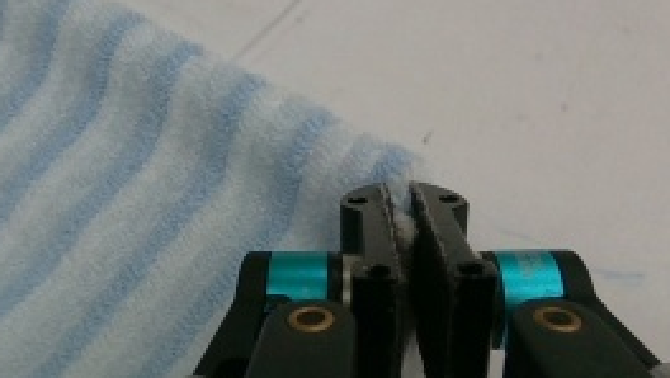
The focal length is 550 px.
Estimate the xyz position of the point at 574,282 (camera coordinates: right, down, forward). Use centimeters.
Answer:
(3.4, 1.3, 7.7)

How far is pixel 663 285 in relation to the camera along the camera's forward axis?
126 millimetres

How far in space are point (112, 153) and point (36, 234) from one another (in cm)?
2.4

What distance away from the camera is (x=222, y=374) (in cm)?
6.8

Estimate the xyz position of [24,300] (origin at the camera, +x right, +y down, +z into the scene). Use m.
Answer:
(-0.060, 0.022, 0.105)

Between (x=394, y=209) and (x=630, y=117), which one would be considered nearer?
(x=394, y=209)

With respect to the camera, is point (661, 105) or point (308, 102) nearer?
point (308, 102)

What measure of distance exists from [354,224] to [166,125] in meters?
0.06

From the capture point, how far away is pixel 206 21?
0.17 meters

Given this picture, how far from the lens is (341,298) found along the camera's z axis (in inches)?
3.09

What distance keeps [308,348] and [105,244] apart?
0.07m

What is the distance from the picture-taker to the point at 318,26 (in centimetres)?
16.8

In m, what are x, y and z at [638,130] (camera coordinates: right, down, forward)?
(0.082, -0.016, 0.149)

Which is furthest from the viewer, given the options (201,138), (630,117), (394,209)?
(630,117)

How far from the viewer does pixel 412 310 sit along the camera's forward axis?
0.301 ft

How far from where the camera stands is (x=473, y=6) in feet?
0.57

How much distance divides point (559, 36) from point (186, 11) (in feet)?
0.37

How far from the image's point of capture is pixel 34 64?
14.4cm

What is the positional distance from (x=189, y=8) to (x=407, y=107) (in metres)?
0.07

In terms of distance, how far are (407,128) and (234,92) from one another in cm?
5.1

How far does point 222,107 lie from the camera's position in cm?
11.8

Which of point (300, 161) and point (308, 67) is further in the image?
point (308, 67)

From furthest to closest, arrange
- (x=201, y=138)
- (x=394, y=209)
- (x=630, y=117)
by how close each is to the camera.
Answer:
(x=630, y=117), (x=201, y=138), (x=394, y=209)
